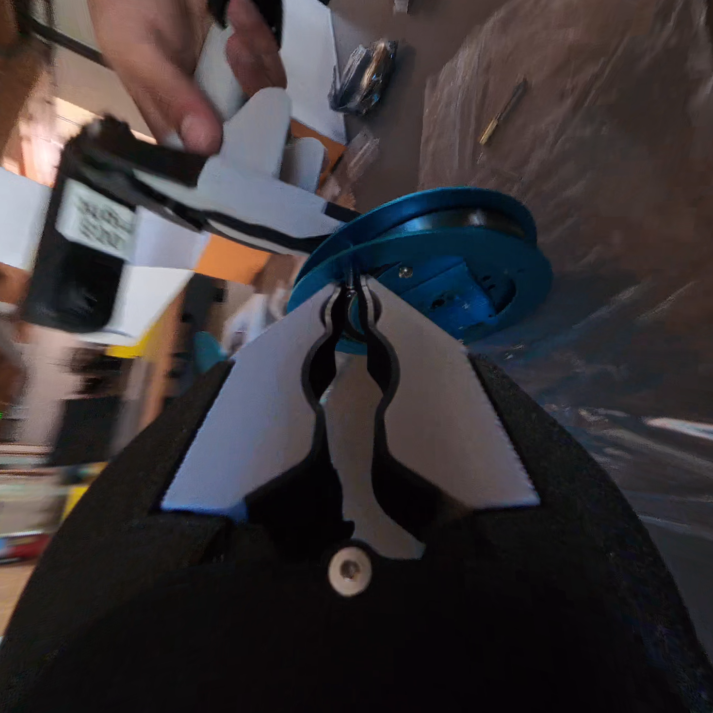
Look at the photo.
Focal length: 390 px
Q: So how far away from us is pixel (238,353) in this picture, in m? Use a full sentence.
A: Pixel (238,353) is at a depth of 0.096 m.
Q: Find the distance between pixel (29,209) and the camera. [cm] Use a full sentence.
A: The distance from the camera to pixel (29,209) is 106.4 cm.
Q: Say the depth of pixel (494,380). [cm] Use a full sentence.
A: The distance between the lens and pixel (494,380) is 8.9 cm.
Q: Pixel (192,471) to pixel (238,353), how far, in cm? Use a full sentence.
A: The estimated distance from pixel (238,353) to pixel (192,471) is 3.3 cm.
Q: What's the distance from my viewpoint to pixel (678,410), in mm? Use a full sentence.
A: In camera coordinates, pixel (678,410) has a depth of 147 mm.
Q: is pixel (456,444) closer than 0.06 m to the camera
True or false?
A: false
